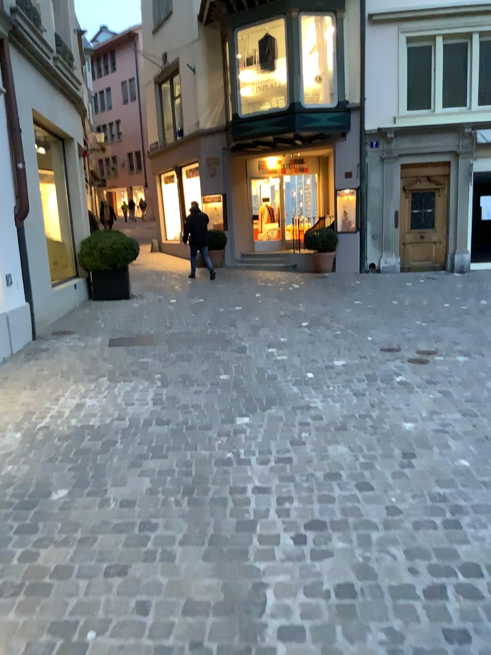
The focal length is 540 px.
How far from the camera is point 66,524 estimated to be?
2340 mm

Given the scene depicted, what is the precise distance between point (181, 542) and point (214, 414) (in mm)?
1439

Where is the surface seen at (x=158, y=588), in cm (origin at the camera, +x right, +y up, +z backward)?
(-31, -95, -193)

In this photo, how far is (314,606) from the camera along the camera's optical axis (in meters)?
1.82

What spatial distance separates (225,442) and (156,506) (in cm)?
76

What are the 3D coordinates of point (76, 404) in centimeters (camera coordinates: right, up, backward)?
(-119, -60, -386)

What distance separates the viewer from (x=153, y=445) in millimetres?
3137

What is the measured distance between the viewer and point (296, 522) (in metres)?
2.33

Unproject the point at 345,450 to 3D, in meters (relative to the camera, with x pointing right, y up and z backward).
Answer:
(0.56, -0.72, -3.01)

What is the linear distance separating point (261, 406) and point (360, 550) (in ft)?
5.53

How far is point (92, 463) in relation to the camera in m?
2.92

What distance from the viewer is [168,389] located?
13.6ft

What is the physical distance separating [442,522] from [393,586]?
0.50 metres

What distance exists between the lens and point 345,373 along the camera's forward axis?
4484 mm

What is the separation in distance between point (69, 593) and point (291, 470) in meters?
1.25

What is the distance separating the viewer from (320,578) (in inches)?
77.4

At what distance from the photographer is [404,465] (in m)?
2.81

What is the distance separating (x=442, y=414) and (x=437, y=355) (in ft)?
4.91
